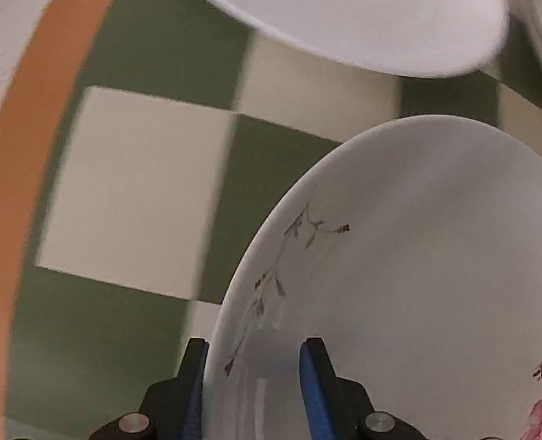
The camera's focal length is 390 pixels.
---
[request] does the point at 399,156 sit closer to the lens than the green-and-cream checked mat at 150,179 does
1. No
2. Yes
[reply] 2. Yes
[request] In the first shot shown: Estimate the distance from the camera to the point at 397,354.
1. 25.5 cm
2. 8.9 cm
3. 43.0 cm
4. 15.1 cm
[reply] 4. 15.1 cm
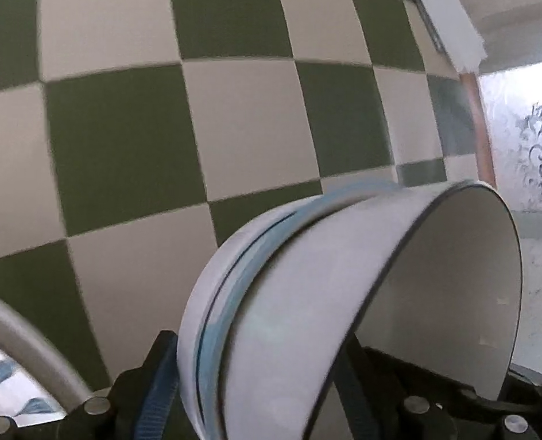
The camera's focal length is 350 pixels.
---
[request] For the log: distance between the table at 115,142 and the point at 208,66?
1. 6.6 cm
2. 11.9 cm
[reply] 1. 6.6 cm
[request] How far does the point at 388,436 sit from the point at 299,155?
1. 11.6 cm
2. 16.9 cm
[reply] 2. 16.9 cm
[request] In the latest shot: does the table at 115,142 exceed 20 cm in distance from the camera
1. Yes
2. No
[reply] 2. No
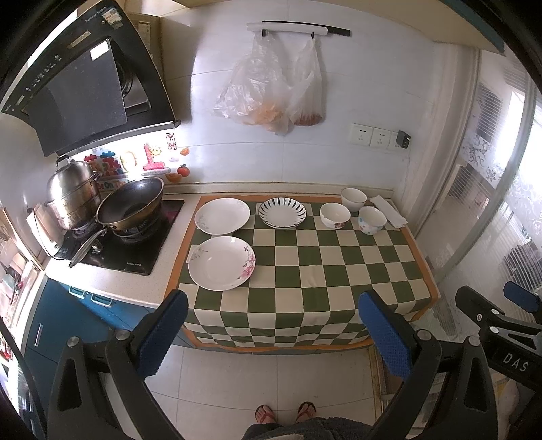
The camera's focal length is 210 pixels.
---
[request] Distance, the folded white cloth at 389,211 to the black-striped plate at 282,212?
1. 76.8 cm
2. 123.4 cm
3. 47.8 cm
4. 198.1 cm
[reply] 3. 47.8 cm
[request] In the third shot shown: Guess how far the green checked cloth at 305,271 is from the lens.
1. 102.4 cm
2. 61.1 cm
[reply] 2. 61.1 cm
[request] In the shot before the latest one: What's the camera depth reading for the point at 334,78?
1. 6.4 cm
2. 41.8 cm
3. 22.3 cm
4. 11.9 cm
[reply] 3. 22.3 cm
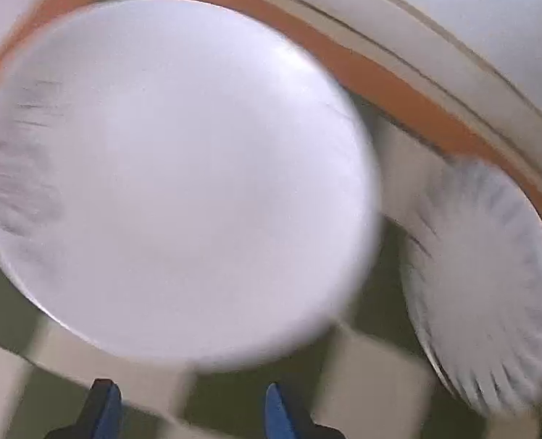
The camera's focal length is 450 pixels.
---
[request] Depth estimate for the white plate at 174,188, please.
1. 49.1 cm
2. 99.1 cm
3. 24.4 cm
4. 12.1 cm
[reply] 3. 24.4 cm
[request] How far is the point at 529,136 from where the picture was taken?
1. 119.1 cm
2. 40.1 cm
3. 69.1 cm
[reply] 2. 40.1 cm
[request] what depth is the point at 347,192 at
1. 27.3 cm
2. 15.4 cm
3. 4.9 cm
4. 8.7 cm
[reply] 1. 27.3 cm
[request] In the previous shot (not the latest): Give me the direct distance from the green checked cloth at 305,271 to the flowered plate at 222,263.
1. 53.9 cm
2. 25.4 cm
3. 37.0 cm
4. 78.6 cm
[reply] 2. 25.4 cm
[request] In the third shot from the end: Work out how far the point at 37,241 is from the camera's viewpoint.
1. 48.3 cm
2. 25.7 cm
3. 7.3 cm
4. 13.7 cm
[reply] 4. 13.7 cm
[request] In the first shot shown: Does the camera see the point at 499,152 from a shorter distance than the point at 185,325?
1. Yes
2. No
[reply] 1. Yes
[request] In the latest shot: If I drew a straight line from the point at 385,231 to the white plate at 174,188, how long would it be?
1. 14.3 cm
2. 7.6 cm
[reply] 1. 14.3 cm
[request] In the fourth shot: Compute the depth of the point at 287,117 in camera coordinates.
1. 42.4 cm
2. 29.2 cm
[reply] 2. 29.2 cm
